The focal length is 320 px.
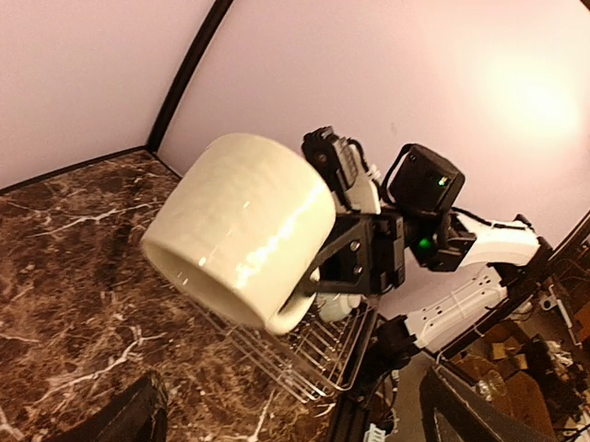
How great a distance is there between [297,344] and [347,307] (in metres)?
0.120

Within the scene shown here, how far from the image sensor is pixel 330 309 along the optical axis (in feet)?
1.906

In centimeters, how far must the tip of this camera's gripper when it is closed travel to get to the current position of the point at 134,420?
5.1

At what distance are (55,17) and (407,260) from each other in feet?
2.855

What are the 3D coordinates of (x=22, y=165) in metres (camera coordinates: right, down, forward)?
(-0.503, -0.108, 0.448)

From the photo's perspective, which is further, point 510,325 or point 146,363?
point 510,325

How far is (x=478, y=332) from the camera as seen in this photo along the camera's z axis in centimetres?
69.4

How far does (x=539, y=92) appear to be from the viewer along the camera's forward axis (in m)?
0.480

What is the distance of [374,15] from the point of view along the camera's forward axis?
55.2cm

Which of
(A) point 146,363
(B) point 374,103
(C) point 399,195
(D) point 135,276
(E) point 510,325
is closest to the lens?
(C) point 399,195

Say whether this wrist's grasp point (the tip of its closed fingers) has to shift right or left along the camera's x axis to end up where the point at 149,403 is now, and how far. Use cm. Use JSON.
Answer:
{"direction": "left", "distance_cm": 4.5}

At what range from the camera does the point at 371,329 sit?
69.4cm

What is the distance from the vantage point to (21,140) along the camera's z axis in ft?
1.361

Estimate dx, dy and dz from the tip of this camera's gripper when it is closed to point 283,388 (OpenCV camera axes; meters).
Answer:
(-0.009, 0.222, 0.386)

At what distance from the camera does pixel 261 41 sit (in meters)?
0.655

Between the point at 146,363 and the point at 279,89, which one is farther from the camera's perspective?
the point at 279,89

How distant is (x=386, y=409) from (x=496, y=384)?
0.433 metres

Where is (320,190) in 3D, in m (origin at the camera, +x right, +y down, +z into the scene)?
(0.019, -0.018, 0.178)

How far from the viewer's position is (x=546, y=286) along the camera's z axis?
599 mm

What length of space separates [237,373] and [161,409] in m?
0.410

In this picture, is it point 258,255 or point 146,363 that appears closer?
point 258,255

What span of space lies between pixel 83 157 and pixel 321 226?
25.99 inches

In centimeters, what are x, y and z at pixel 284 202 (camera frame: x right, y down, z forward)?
(-0.1, -1.0, 16.5)

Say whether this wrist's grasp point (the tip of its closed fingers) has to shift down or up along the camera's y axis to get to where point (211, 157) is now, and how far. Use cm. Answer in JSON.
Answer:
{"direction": "up", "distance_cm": 9.2}

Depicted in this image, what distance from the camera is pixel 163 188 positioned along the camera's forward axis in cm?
69.8

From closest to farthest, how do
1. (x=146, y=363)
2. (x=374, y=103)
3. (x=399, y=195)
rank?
1. (x=399, y=195)
2. (x=146, y=363)
3. (x=374, y=103)

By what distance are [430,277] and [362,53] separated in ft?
1.790
